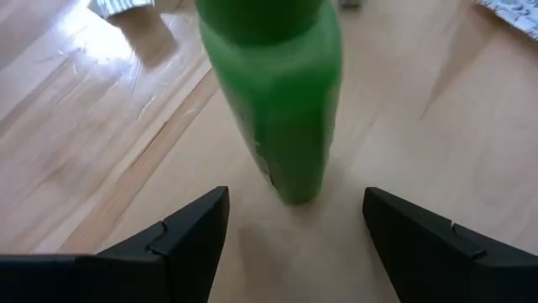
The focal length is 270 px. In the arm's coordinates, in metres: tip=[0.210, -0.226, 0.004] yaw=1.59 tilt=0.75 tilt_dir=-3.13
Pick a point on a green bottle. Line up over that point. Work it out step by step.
Green bottle: at (273, 93)
Where the gripper would land: (295, 201)
Error right in the picture ≈ -0.009 m
Error up in the picture ≈ 0.005 m
Picture right, in the arm's axes = (cos(yaw), sin(yaw)) = (cos(1.59), sin(1.59)) = (-0.019, 1.000)
Picture up, in the arm's axes = (-sin(yaw), cos(yaw)) = (-1.000, -0.019)
Move = error right × picture right + error up × picture up = -0.009 × (-0.019, 1.000) + 0.005 × (-1.000, -0.019) = (-0.005, -0.009) m
Goal = tip + move = (0.210, -0.226) + (-0.005, -0.009) = (0.205, -0.235) m
Length of the move = √((-0.005)² + (-0.009)²) = 0.010 m
Already lined up (within 0.02 m)? 0.010 < 0.02, so yes
